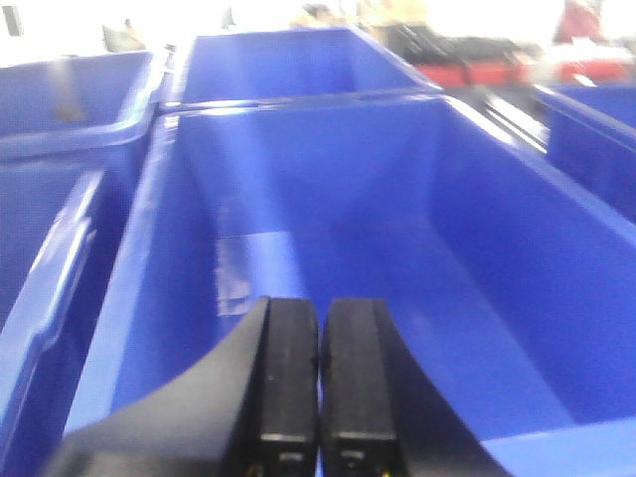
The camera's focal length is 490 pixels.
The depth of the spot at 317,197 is 25.0 inches.
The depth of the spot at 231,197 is 24.4 inches.
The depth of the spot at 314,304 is 20.8 inches.
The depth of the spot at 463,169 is 21.8 inches.
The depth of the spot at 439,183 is 24.3 inches.
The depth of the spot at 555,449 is 8.1 inches.
